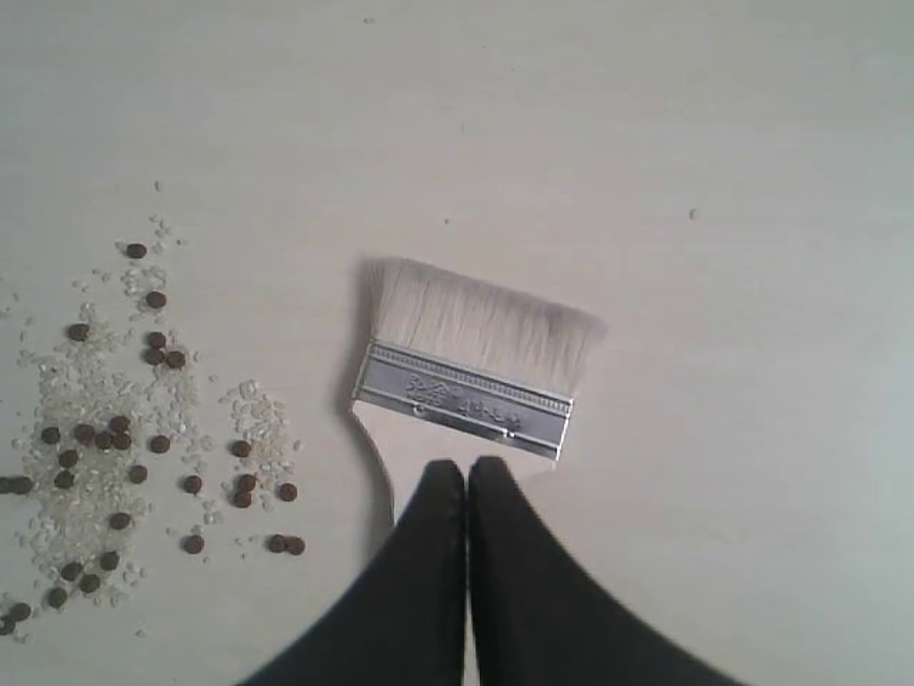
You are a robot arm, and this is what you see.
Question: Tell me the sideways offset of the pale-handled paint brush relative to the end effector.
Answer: right 0.8 cm

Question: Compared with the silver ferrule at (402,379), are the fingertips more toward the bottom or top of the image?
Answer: bottom

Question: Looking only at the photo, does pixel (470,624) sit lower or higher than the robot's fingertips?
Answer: lower

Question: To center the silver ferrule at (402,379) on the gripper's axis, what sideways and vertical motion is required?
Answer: left 2.3 cm, then down 6.1 cm

